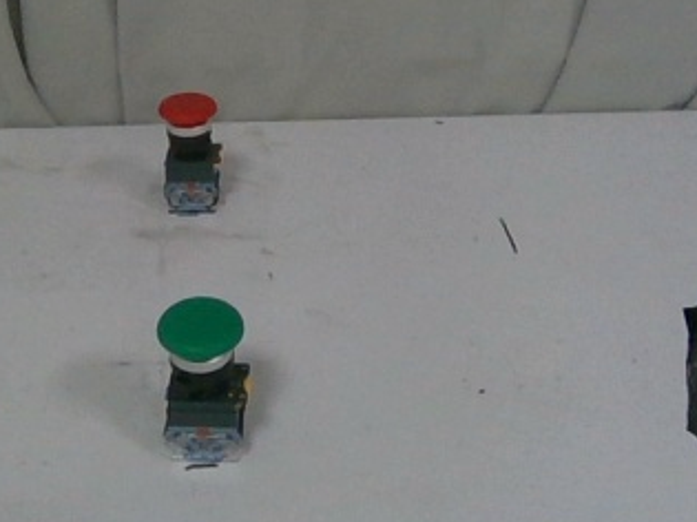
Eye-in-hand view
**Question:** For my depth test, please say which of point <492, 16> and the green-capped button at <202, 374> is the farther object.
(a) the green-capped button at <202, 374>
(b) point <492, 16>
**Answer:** b

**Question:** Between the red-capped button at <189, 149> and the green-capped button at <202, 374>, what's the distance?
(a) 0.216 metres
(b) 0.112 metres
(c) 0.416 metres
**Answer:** a

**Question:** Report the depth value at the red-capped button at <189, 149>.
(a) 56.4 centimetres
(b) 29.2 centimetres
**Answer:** a

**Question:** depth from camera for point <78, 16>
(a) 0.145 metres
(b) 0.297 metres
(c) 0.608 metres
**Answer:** c

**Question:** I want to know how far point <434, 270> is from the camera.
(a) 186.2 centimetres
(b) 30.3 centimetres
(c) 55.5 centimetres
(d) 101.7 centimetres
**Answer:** c

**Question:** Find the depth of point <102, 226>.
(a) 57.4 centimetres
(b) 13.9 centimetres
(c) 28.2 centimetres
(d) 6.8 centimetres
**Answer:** a

